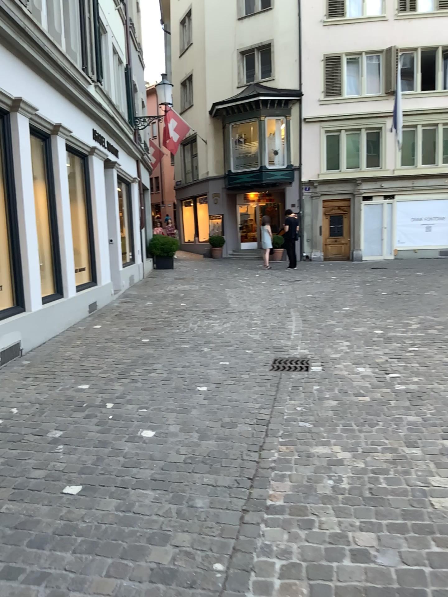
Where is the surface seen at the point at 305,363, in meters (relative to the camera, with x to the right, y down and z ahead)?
(0.77, 0.67, 4.65)

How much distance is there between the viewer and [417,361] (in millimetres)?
4465

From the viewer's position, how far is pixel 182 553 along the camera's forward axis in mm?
2029

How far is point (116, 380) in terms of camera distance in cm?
426

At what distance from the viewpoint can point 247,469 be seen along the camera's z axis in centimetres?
272

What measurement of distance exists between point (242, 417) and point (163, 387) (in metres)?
0.89

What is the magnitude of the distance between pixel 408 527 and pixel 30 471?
6.34ft

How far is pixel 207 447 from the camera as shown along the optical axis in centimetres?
298

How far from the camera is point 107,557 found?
6.56ft

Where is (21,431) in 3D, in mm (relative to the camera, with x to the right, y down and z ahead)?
(-1308, 903, 3219)

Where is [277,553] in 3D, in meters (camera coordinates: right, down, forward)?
(0.22, 1.06, 2.02)

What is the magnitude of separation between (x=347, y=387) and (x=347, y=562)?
213cm

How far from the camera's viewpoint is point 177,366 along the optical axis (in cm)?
467

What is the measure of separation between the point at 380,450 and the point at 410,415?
0.58 m

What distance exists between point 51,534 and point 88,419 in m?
1.26

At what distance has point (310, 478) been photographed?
8.52 ft

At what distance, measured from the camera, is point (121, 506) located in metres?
2.35
